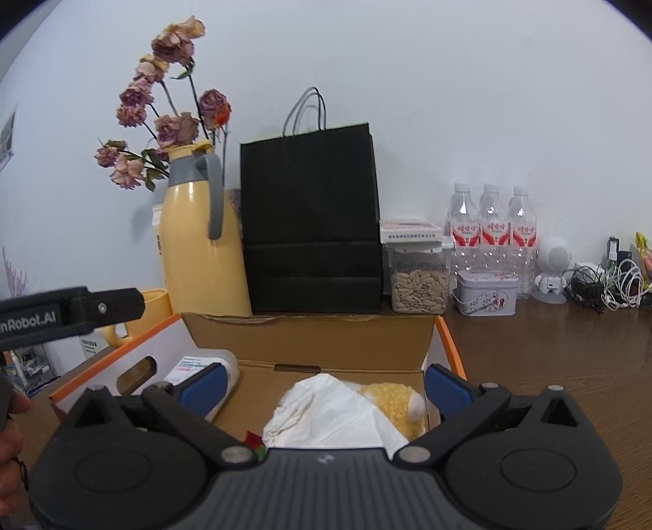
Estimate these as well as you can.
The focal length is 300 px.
camera range to the surface at (569, 168)	457 millimeters
farther from lens, the surface at (347, 385) or the surface at (195, 252)	the surface at (195, 252)
d_depth(the surface at (441, 56), the surface at (350, 438))	286 millimeters
larger camera distance the surface at (382, 235) or the surface at (255, 263)	the surface at (255, 263)
Euclidean the surface at (350, 438)–the surface at (382, 235)	338 millimeters
range the surface at (255, 263) to the surface at (195, 252)	153 millimeters
3D dist the surface at (441, 56) to the surface at (569, 168)	364 millimeters
